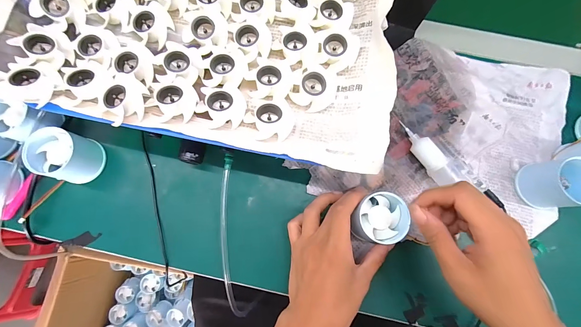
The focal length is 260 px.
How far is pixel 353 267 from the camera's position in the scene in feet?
0.85

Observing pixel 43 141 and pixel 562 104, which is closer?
pixel 43 141

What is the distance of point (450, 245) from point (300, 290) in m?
0.14

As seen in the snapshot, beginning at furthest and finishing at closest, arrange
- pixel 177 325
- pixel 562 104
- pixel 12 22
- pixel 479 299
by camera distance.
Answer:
1. pixel 177 325
2. pixel 562 104
3. pixel 12 22
4. pixel 479 299

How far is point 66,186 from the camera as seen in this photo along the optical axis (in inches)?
12.14

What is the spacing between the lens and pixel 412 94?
1.120 ft

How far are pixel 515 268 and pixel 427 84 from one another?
0.23 meters

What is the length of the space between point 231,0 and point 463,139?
319 mm

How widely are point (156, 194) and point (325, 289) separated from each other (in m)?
0.22

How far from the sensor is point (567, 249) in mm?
321

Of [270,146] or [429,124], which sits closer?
[270,146]

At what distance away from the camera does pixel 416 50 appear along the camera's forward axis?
33.5 centimetres

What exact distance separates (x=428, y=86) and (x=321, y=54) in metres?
0.17

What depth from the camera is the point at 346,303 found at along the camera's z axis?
0.822ft

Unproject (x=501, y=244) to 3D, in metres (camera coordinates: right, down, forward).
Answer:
(0.156, 0.060, 0.202)

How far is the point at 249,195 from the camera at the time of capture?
315 mm

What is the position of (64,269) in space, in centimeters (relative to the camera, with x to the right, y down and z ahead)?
(-50.6, 23.6, 57.9)

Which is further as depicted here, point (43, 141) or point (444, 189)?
point (43, 141)

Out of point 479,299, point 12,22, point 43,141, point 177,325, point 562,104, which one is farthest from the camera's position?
point 177,325

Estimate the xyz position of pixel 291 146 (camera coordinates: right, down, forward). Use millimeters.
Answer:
(1, -15, 232)

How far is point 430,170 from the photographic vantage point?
317 mm

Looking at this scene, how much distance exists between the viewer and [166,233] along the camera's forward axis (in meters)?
0.30

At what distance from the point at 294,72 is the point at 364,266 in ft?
0.68
